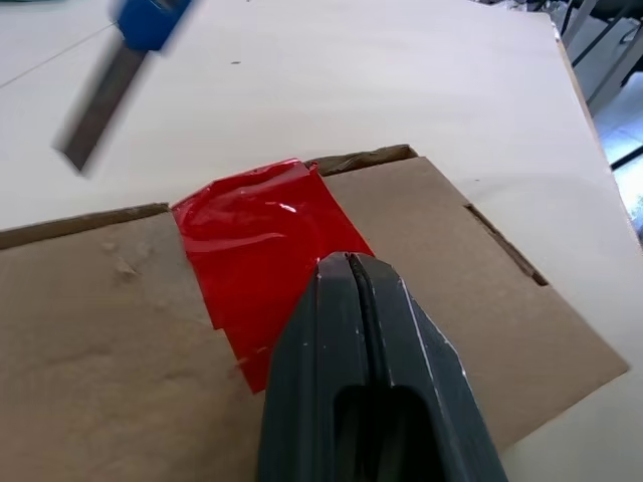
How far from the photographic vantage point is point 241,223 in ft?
0.378

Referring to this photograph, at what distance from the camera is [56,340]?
86 millimetres

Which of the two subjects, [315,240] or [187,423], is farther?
[315,240]

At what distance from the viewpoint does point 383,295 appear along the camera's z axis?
79 millimetres

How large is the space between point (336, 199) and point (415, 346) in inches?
2.83

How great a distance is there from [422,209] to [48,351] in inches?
4.27

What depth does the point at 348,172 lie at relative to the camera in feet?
0.455

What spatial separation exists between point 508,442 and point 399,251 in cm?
5.5

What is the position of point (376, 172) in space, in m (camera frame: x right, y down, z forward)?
(0.019, -0.025, 0.140)

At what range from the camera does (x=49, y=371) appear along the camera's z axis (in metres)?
0.081

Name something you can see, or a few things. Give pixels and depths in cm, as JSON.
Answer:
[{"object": "red tape", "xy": [251, 236], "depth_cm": 11.3}]

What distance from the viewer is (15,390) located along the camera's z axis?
8.0 cm

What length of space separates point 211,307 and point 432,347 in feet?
0.172

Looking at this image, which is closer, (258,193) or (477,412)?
(477,412)

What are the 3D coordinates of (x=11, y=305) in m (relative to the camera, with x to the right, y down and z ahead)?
(-0.073, 0.015, 0.092)

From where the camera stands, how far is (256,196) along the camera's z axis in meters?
0.122

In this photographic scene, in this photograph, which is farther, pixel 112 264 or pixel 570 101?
pixel 570 101

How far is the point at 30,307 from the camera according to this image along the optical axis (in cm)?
9.3
